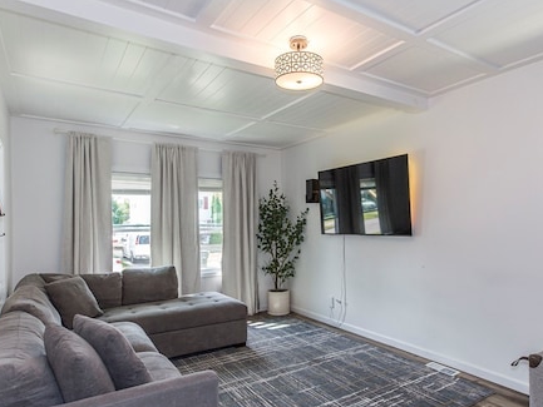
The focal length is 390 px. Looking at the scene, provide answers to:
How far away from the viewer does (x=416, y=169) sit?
372 cm

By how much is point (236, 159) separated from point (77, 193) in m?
2.04

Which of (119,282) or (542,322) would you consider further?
(119,282)

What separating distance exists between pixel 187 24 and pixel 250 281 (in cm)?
383

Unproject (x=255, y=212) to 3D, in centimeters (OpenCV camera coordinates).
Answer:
(-22, 14, 570)

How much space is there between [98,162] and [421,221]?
3677 mm

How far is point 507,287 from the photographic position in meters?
2.90

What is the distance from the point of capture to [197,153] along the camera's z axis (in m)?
5.37

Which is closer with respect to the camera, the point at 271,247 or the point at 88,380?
the point at 88,380

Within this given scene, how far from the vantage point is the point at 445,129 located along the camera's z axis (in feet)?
11.3

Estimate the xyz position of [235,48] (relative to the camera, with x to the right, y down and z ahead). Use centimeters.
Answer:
(-22, -98, 255)

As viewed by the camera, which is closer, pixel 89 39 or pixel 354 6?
pixel 354 6

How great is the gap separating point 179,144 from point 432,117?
10.4 feet

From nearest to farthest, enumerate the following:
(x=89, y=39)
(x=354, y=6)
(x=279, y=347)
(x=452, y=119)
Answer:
(x=354, y=6) < (x=89, y=39) < (x=452, y=119) < (x=279, y=347)

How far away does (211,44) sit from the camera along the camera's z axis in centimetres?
247

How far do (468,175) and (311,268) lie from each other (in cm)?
262

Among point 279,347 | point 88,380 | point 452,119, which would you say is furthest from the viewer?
point 279,347

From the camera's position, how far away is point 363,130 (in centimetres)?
444

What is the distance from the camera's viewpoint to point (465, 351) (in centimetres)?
320

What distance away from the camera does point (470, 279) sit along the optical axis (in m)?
3.18

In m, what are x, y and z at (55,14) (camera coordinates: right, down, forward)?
(-1.06, -0.94, 2.09)

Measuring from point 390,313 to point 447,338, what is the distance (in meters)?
0.71

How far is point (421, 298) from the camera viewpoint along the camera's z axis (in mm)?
3637
